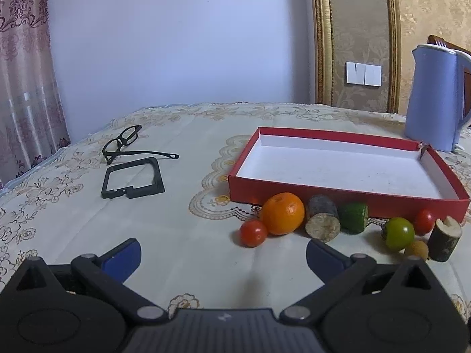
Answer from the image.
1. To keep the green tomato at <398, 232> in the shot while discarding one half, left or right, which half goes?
left
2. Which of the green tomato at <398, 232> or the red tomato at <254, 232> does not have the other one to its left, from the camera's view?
the red tomato
